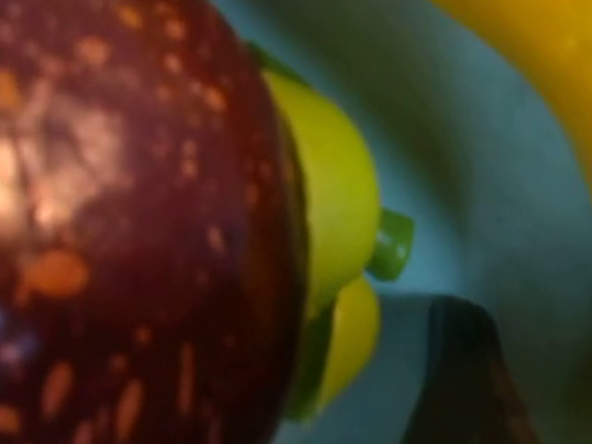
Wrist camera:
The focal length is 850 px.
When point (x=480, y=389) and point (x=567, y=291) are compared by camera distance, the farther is point (x=567, y=291).
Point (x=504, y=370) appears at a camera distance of 9.1 centimeters.
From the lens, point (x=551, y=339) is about 11.0 centimeters away.
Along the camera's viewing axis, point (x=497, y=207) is 10.7 centimeters out.
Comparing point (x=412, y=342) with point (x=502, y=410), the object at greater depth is point (x=412, y=342).
